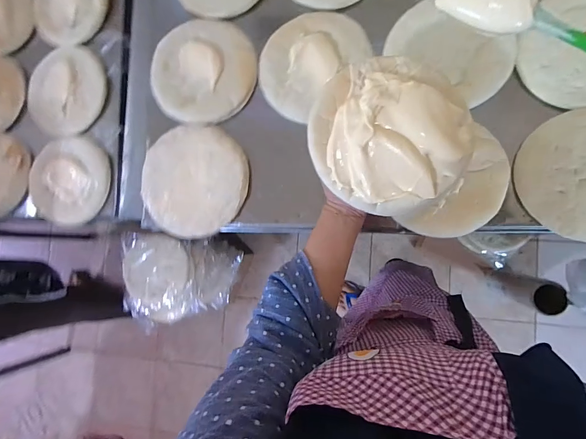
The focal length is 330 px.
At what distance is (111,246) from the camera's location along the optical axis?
1.654 m

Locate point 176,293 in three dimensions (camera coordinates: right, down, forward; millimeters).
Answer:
(-328, 212, 983)

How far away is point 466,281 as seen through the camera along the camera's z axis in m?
1.202

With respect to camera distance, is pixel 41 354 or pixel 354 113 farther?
pixel 41 354

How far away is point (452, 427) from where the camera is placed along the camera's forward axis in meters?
0.187

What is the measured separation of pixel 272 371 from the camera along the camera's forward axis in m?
0.303

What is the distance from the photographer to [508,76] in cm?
52.3

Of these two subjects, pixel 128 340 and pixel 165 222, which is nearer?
pixel 165 222

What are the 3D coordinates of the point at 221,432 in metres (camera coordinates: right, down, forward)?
(-0.049, 0.148, 0.233)

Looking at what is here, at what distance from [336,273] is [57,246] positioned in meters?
1.675

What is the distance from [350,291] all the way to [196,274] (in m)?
0.584

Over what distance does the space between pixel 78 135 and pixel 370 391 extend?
849 millimetres

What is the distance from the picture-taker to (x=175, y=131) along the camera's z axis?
2.076ft

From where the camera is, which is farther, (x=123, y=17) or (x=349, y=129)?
(x=123, y=17)

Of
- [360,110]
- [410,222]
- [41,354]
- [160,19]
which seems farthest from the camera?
[41,354]

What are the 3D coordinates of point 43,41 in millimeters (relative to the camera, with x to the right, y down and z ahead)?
(-583, -419, 848)

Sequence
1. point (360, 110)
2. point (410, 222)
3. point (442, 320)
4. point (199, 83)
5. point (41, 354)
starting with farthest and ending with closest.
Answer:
1. point (41, 354)
2. point (199, 83)
3. point (410, 222)
4. point (442, 320)
5. point (360, 110)

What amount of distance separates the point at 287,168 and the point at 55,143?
58.5 centimetres

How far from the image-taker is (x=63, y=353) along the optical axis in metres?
1.705

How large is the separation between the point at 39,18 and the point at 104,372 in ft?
4.765

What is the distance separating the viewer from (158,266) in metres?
0.995

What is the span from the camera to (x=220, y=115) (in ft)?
2.069

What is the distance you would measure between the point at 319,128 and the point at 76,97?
0.676 metres
